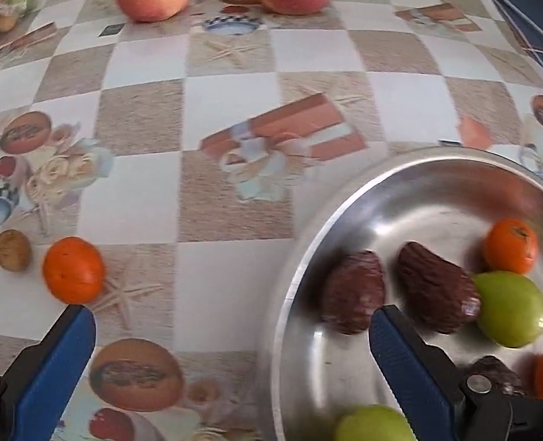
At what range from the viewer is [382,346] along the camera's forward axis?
0.104m

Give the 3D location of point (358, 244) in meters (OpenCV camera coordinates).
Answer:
(0.047, 0.013, 0.194)

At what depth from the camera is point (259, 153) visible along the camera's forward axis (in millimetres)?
225

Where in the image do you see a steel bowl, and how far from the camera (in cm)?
(421, 181), 19.7 cm

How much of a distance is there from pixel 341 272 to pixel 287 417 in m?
0.072

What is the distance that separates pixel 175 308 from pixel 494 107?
27.6 cm

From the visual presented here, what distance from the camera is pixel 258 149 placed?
226 mm

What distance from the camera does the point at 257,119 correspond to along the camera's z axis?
23.3cm

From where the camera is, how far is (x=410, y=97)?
9.55 inches

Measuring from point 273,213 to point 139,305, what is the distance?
93 mm

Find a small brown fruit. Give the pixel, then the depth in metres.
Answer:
(13,250), 0.175 metres

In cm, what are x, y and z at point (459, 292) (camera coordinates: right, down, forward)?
(9.4, 3.6, 16.1)

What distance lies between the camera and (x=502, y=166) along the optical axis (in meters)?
0.192

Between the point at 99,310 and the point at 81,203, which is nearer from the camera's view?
the point at 99,310

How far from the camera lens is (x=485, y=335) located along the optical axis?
18.2 centimetres

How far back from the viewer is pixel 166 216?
209mm

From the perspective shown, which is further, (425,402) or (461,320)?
(461,320)

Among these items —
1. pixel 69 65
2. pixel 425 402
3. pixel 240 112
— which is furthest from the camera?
pixel 69 65

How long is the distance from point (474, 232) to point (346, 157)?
0.097 meters
